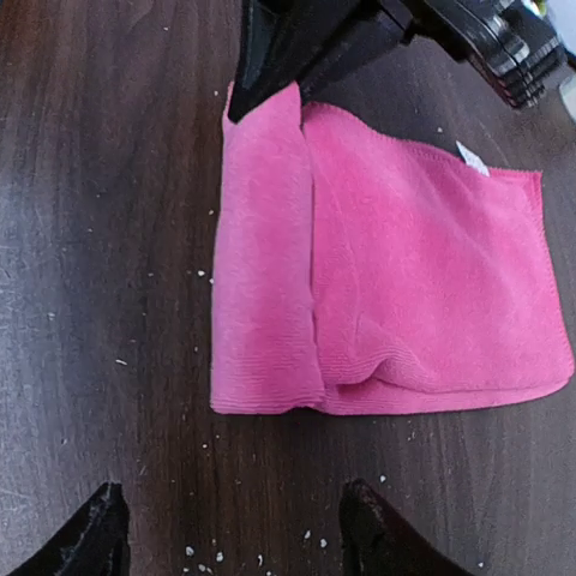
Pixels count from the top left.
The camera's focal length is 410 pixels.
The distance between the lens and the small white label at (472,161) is 23 centimetres.
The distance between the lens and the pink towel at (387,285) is 18 centimetres.
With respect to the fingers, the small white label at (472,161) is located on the right.
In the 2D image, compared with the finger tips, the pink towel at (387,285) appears higher.
